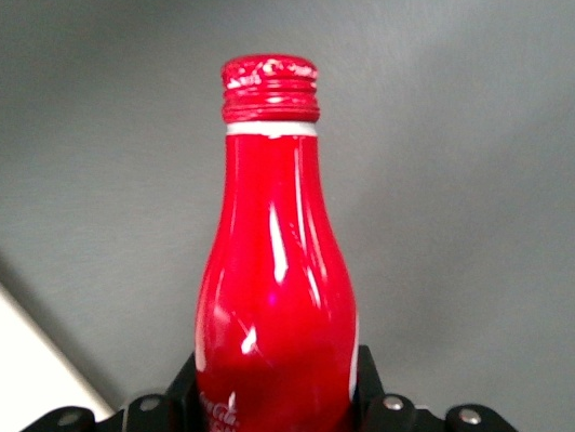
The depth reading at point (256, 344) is 9.7 centimeters.
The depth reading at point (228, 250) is 10.1 centimeters.
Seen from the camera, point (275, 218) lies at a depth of 9.8 centimeters.
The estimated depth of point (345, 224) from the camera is 27.1 centimeters.
